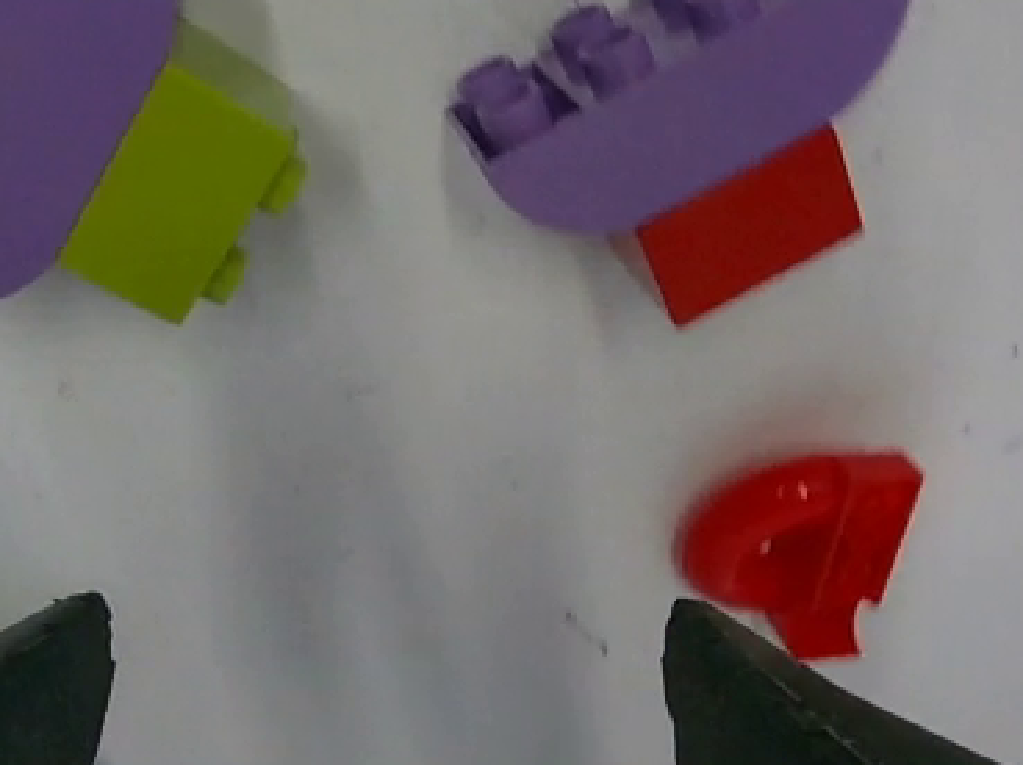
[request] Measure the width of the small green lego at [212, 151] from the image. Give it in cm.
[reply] 1.9
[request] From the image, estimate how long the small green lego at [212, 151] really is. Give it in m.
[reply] 0.038
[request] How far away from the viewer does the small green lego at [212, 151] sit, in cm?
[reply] 14.2
